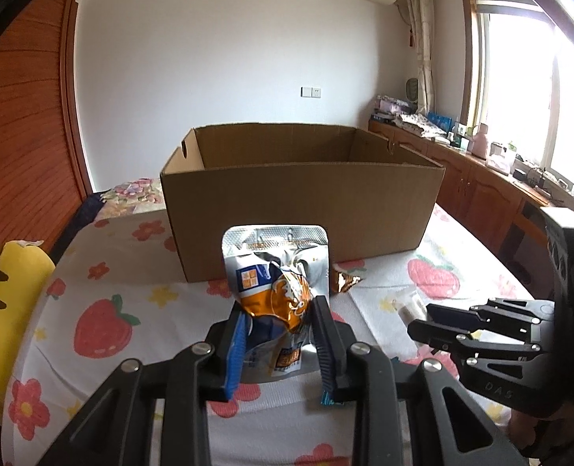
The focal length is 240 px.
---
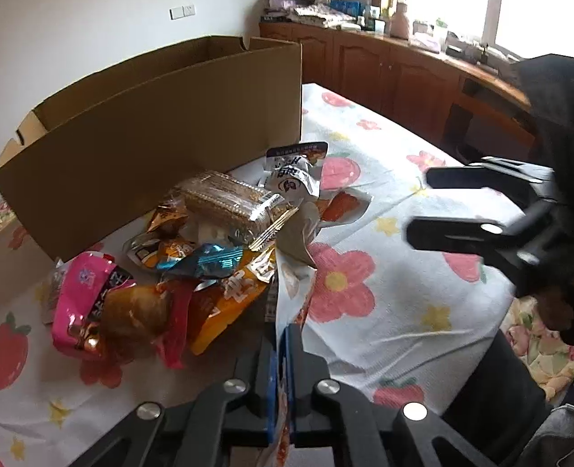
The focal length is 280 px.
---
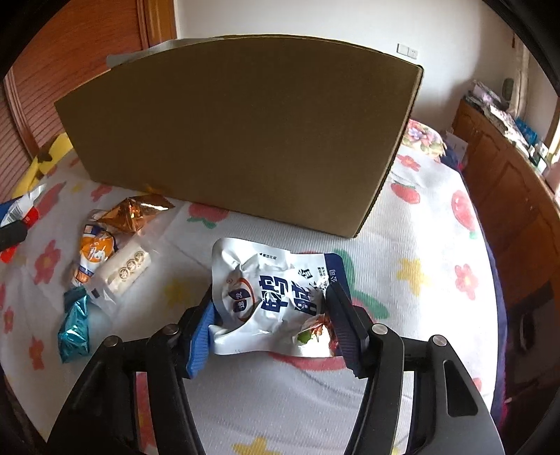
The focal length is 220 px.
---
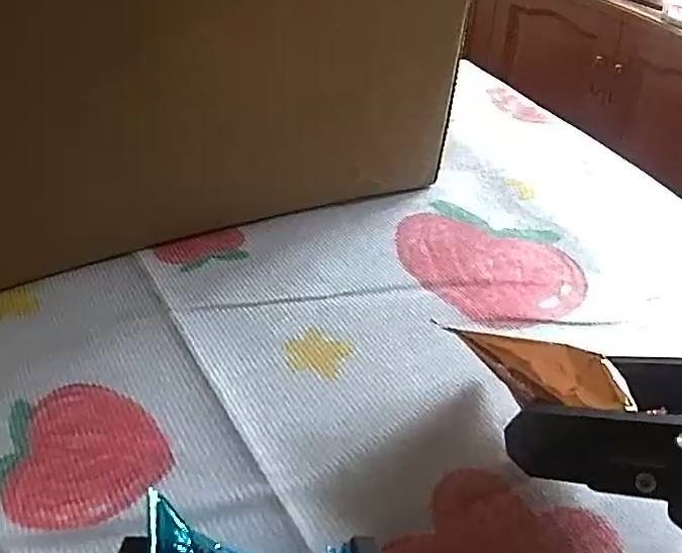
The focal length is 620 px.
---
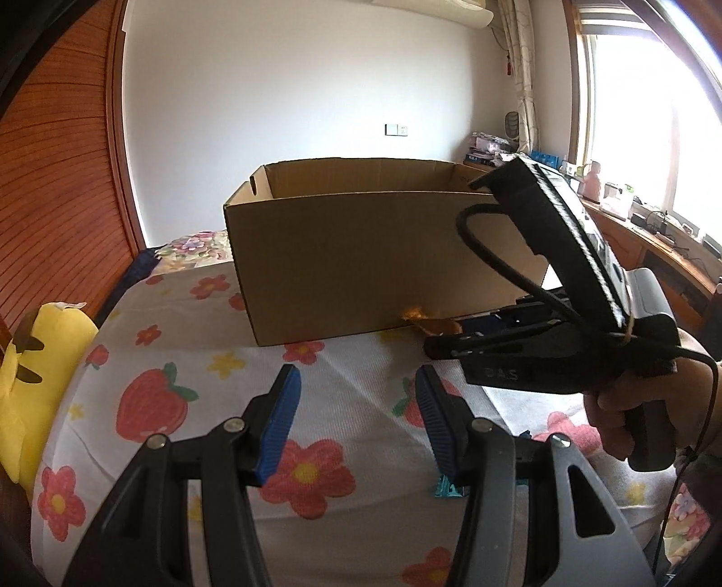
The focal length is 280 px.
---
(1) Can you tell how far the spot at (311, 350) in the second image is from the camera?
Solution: 16.7 cm
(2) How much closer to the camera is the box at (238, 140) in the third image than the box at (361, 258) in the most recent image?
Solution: 8.7 cm
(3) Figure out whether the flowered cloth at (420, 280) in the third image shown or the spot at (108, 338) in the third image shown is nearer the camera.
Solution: The spot at (108, 338) in the third image shown
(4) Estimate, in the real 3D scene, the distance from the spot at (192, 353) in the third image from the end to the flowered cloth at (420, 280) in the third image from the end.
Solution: 15.3 cm
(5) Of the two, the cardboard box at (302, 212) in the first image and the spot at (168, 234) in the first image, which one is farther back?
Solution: The spot at (168, 234) in the first image
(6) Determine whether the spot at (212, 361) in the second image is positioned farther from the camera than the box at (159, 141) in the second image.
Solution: Nope
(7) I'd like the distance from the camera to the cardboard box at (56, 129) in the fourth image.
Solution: 17.4 cm
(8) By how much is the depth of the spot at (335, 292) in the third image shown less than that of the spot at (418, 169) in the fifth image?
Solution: 28.7 cm
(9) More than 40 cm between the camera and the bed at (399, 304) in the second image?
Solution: Nope
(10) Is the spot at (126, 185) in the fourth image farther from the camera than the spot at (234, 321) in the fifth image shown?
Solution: Nope
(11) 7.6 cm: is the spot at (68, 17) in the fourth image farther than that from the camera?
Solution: Yep
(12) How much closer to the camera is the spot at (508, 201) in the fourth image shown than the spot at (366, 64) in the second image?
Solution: 100.3 cm
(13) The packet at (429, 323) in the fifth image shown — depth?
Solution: 23.2 cm
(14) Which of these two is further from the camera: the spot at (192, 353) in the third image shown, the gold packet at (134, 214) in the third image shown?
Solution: The gold packet at (134, 214) in the third image shown
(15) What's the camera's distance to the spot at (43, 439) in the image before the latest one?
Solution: 14.6 cm
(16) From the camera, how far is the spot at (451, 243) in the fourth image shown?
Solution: 24.6 cm
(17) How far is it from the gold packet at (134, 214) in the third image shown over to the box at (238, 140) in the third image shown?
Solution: 9.9 cm
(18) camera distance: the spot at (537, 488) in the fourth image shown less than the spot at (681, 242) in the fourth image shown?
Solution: Yep
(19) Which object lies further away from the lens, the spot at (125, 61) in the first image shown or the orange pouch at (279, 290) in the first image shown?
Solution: The spot at (125, 61) in the first image shown
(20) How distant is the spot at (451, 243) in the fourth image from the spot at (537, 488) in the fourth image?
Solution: 11.6 cm
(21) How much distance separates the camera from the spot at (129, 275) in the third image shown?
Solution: 11.8 cm
